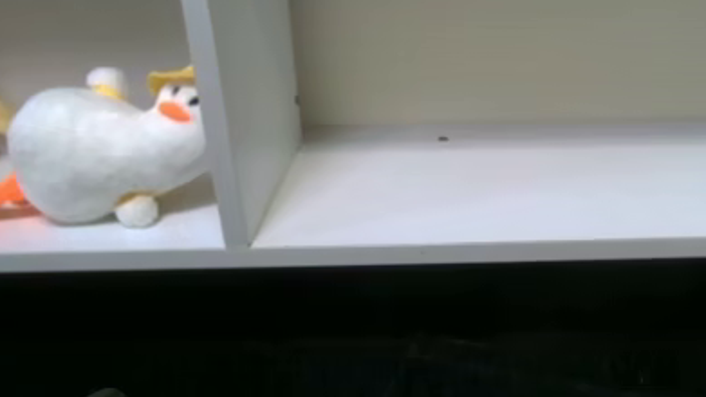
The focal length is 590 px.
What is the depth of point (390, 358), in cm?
35.9
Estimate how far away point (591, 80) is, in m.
0.467
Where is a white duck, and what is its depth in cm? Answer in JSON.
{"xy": [105, 154], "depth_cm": 31.9}
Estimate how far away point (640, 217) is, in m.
0.340
